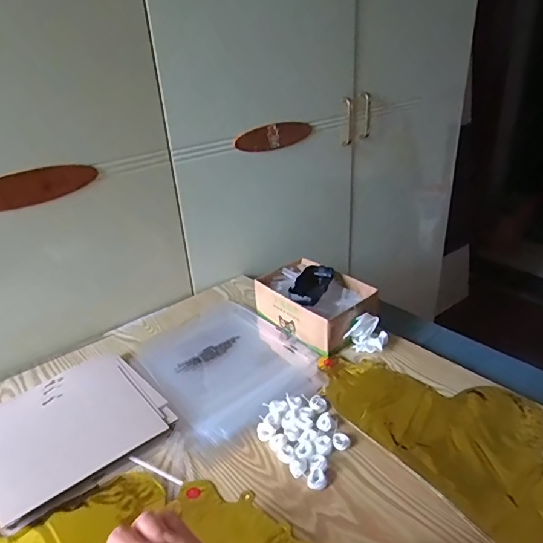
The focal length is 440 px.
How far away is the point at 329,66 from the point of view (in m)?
0.933

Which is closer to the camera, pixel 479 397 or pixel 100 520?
pixel 100 520

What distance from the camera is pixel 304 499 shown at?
47.7cm

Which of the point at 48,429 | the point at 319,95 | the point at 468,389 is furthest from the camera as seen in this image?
the point at 319,95

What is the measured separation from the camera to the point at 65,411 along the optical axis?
59.0 centimetres

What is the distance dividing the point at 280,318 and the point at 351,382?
17.9cm

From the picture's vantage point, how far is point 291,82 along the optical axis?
38.49 inches

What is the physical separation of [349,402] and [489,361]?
0.295m

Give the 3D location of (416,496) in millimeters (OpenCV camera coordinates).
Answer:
(159, 245, 476)

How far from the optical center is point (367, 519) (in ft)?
1.495

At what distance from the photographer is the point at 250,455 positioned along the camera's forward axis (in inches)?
20.97

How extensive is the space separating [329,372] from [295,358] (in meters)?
0.068

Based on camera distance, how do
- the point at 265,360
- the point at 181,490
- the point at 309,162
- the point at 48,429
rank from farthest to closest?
the point at 309,162
the point at 265,360
the point at 48,429
the point at 181,490

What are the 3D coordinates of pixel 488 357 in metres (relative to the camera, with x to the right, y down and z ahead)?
(0.367, 0.145, 0.738)

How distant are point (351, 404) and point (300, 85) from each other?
0.708m

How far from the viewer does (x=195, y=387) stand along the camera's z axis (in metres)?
0.640

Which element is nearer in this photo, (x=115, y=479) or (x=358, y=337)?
(x=115, y=479)

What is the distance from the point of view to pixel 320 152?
1.075m

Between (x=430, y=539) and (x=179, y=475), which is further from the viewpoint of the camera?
(x=179, y=475)

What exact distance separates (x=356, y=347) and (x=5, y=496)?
19.74 inches

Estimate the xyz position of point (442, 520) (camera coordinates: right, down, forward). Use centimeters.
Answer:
(17.7, 25.7, 45.1)

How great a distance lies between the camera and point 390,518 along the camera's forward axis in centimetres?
45.6

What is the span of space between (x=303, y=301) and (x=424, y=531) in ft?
1.160
